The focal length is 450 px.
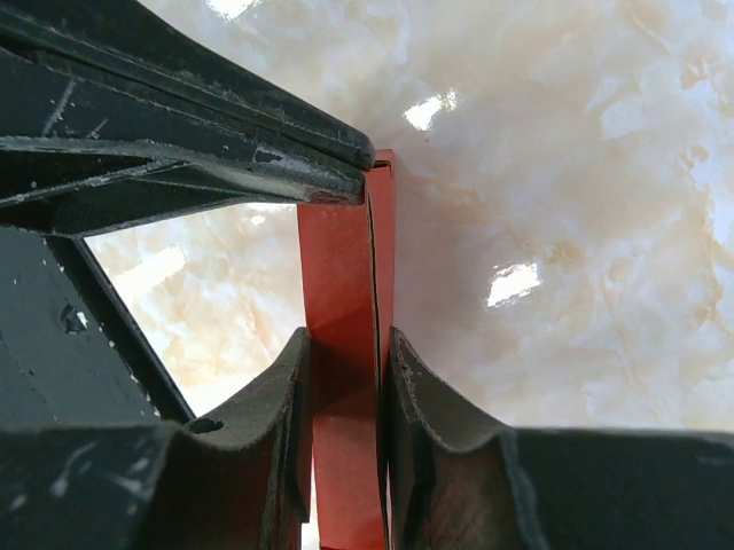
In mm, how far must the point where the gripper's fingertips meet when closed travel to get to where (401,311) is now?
62

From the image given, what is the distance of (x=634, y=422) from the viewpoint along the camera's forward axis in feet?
0.660

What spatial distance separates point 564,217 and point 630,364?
2.85 inches

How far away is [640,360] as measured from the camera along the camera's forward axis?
192mm

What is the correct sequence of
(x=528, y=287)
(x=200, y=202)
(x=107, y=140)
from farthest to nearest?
1. (x=528, y=287)
2. (x=200, y=202)
3. (x=107, y=140)

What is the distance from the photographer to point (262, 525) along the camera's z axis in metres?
0.062

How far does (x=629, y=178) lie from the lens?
0.565 ft

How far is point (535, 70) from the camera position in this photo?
16.8 centimetres

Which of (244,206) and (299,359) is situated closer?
(299,359)

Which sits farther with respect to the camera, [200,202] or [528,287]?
[528,287]

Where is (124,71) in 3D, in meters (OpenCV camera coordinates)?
(-0.036, -0.031, 0.066)

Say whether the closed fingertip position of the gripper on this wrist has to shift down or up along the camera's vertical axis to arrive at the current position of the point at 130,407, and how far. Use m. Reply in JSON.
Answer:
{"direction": "down", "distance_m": 0.054}

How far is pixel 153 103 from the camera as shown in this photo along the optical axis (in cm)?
6.8

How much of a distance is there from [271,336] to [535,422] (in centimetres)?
13.4

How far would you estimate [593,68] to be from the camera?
16.4 cm

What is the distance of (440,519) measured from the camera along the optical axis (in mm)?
60

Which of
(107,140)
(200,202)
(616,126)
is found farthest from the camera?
(616,126)

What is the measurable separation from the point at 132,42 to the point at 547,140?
0.498ft

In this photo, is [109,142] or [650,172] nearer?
[109,142]

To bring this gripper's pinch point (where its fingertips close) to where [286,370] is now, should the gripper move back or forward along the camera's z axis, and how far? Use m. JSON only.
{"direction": "back", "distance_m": 0.045}

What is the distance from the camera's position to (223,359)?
236mm

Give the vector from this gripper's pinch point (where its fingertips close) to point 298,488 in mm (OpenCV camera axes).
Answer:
(-9, 20, -64)

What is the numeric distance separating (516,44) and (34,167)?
15.9cm

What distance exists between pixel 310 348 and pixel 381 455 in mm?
37

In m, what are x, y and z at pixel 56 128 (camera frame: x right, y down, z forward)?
(-0.043, -0.021, 0.062)

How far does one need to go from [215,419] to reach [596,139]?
16.7 cm

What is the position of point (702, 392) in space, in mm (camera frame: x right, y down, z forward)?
(144, 49, 191)
